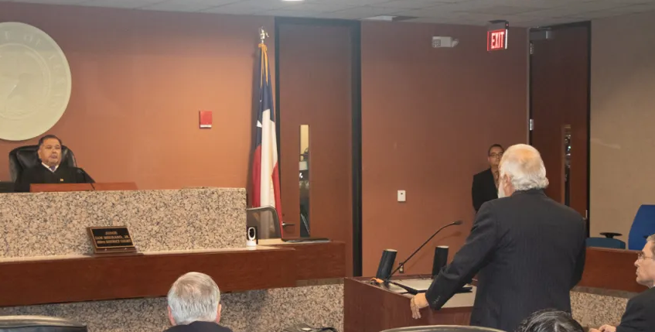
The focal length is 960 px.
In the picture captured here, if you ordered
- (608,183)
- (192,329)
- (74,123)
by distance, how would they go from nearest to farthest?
(192,329) → (74,123) → (608,183)

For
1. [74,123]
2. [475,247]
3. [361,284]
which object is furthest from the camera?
[74,123]

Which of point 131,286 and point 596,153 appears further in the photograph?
point 596,153

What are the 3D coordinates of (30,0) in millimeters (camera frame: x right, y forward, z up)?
(-2247, 7192, 1253)

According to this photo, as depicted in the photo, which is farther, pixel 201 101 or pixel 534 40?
pixel 534 40

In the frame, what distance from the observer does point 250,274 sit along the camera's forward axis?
17.7ft

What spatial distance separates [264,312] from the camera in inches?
220

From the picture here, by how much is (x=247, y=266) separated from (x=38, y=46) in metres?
3.07

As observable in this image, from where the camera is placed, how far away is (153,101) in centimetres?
790

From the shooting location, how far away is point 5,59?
23.8 ft

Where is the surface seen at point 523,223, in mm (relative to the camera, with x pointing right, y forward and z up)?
(760, 3731, -222)

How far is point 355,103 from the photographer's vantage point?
897 cm

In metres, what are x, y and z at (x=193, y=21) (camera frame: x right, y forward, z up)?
(-1.13, 8.03, 1.22)

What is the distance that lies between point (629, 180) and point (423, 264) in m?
2.08

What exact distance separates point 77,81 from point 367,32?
2.80 m

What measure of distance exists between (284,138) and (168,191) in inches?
136

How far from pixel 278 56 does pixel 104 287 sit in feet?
12.8

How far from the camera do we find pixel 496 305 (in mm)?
3746

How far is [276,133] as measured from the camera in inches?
333

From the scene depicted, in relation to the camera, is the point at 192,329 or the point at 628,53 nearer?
the point at 192,329

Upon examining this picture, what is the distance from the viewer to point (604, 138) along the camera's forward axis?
907cm

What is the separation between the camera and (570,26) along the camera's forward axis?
9244 millimetres

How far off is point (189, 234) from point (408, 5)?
3.43 metres
